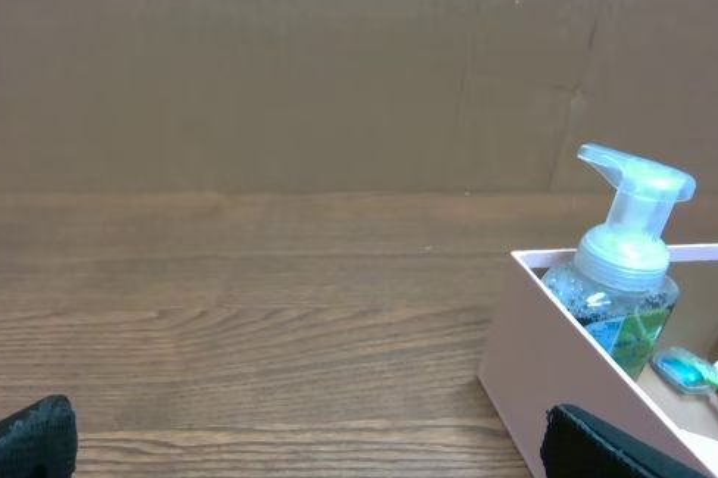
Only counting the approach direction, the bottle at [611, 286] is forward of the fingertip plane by 14.4 cm.
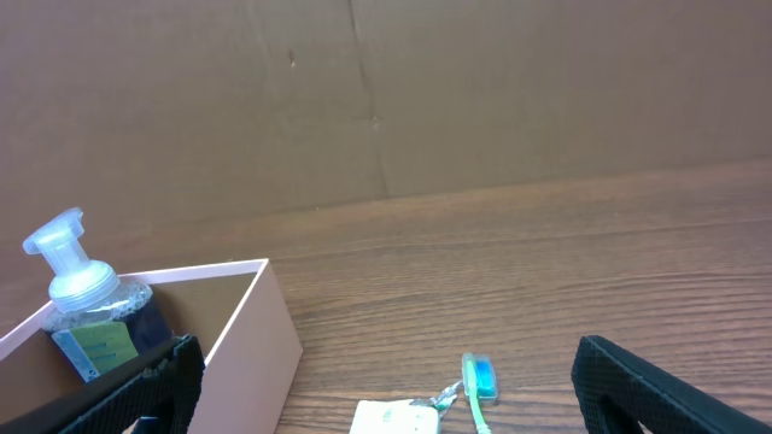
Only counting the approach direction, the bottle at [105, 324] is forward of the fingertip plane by 16.2 cm.
